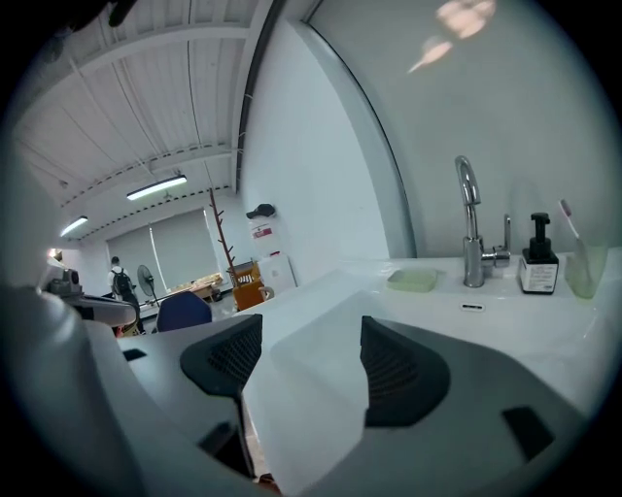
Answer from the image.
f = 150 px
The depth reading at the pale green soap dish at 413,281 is 13.7 in.
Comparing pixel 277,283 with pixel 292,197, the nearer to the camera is pixel 292,197.
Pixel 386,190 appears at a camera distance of 19.2 in.
